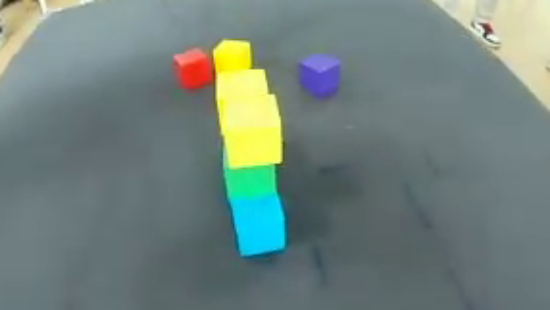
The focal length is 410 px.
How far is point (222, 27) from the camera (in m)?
0.51
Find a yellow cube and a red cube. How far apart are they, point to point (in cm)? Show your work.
Yellow cube: pixel (250, 120), depth: about 21.2 cm
Red cube: pixel (195, 68), depth: about 38.7 cm
Offset in the image plane: about 12.5 cm
Depth offset = 38.7 - 21.2 = 17.5 cm
Distance = sqrt(offset in the image plane^2 + depth offset^2) = sqrt(12.5^2 + 17.5^2) = 21.5 cm
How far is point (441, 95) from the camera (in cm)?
39.3
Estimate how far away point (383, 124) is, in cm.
35.7
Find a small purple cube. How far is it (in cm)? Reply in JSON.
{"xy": [320, 72], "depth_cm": 36.9}
